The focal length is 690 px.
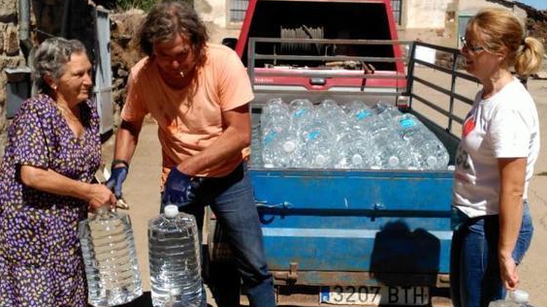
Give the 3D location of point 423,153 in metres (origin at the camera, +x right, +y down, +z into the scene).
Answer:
(0.95, 0.00, 4.37)

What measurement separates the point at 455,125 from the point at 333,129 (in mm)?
5449

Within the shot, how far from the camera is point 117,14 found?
11.1 metres

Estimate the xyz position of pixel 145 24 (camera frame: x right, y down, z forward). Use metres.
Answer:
(-0.56, -0.57, 3.02)

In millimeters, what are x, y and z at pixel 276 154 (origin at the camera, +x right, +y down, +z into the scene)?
(21, 6, 4200)

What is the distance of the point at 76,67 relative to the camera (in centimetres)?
289

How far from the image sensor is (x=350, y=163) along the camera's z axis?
13.8 feet

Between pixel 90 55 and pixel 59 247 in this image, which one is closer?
pixel 59 247

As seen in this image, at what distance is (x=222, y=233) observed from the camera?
3.90m

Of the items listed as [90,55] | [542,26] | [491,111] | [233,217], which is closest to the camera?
[491,111]

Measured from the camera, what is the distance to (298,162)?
417 cm

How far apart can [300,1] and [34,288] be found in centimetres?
445

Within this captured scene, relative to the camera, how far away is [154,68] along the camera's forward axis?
3.26 m

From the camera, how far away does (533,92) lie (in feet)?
55.8

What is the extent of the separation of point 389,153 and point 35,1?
13.1 feet

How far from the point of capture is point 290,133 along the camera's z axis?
456 centimetres

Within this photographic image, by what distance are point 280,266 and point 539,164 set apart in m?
6.67

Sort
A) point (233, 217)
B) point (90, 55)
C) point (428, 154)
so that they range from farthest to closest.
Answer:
point (90, 55) > point (428, 154) > point (233, 217)

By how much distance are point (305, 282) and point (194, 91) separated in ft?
4.24

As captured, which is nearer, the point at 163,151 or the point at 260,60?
the point at 163,151

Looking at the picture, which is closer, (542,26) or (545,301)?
(545,301)

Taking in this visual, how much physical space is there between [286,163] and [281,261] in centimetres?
65

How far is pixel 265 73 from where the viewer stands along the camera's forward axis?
598 centimetres
